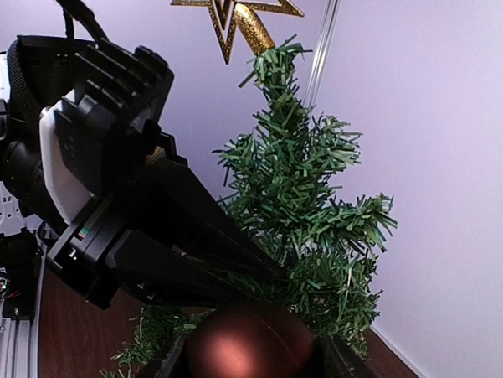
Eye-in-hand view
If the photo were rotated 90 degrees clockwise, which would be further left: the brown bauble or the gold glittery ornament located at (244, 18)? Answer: the brown bauble
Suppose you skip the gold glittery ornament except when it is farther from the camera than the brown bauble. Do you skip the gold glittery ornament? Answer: no
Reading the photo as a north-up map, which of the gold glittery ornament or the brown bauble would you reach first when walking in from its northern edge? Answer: the gold glittery ornament
